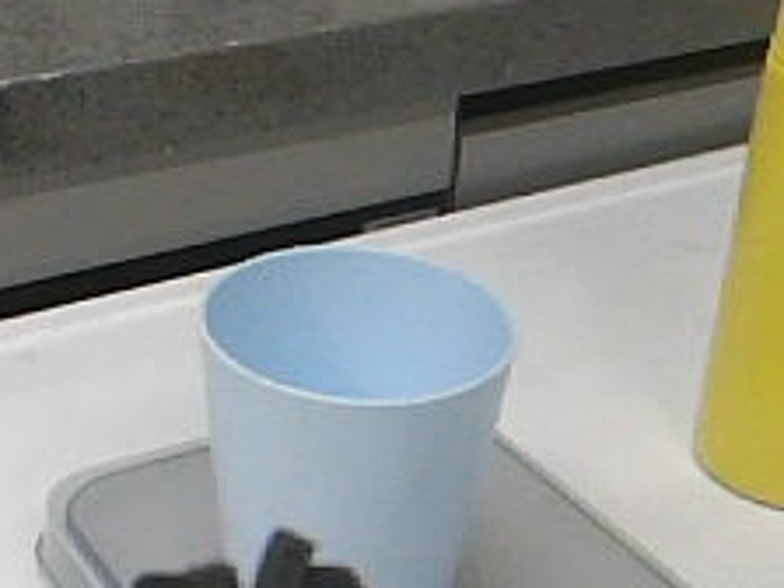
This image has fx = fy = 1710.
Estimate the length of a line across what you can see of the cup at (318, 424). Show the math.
Real size ≈ 6.5 cm
Opposite edges: (209, 394), (479, 468)
Apparent size = sqrt((479 - 209)^2 + (468 - 394)^2) = 280 px
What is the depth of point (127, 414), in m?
0.591
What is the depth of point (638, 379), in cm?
62.7
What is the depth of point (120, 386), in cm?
60.8
